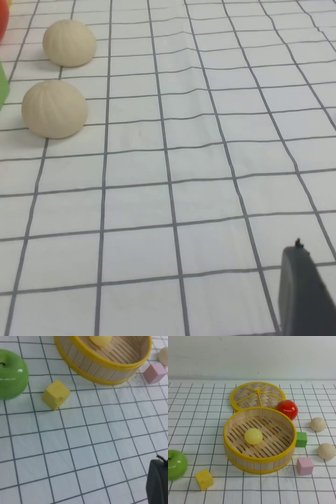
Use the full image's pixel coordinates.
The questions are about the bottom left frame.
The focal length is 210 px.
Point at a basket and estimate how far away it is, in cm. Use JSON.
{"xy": [103, 365], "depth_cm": 42.2}
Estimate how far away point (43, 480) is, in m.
0.35
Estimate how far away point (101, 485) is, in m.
0.38
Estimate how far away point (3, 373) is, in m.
0.32
